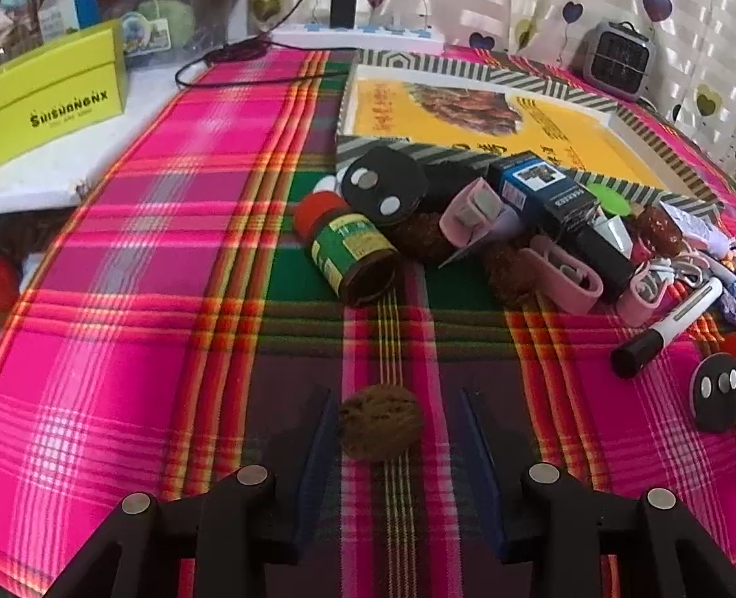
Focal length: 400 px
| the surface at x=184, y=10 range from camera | 15 inches |
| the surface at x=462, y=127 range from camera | 12 inches |
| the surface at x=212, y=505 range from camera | 3 inches |
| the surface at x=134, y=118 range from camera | 13 inches |
